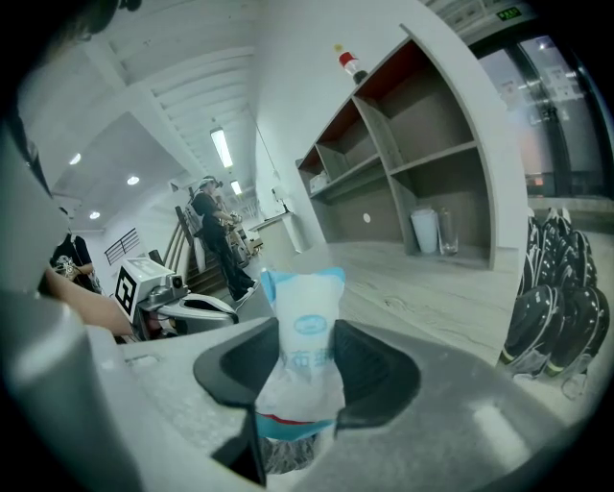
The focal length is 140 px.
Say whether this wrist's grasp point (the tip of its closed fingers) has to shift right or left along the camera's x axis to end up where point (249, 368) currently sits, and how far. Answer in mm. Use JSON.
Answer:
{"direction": "left", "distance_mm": 28}

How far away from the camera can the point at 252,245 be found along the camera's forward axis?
2041 millimetres

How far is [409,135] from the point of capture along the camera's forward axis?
34.7 centimetres

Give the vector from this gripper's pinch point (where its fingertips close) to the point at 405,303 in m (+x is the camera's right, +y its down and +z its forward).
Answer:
(0.217, 0.070, 0.163)

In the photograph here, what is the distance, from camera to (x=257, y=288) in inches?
76.24

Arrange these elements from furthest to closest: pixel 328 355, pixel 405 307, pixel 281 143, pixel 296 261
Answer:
pixel 281 143, pixel 296 261, pixel 405 307, pixel 328 355

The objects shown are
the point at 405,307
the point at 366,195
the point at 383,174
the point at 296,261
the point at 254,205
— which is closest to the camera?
the point at 405,307

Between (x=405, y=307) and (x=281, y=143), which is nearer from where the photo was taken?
(x=405, y=307)

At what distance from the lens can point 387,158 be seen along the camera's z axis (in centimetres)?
37.1

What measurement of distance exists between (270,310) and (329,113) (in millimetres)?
1543

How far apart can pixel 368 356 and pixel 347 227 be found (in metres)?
0.900

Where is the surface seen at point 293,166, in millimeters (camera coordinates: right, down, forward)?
(-148, -763, 1284)

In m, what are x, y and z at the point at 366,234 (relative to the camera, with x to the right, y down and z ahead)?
(0.328, -0.064, 0.781)

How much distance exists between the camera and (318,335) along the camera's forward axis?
0.102 metres

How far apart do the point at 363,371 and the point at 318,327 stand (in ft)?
0.148

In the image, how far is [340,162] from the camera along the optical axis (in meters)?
0.661

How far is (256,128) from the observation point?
1.787m

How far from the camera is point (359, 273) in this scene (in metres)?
0.472

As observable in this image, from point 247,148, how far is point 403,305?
3698 millimetres

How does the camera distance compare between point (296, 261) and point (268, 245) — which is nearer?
point (296, 261)

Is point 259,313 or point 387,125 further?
point 259,313

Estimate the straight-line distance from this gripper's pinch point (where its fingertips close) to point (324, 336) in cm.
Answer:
2.7

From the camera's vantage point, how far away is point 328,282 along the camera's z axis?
117 mm

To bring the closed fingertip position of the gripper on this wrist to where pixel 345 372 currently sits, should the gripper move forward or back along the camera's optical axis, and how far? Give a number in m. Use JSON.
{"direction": "back", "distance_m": 0.021}

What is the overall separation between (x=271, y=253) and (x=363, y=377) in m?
1.431

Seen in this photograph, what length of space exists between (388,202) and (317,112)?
25.49 inches

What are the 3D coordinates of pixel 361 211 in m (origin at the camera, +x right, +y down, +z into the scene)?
(0.285, -0.187, 0.749)
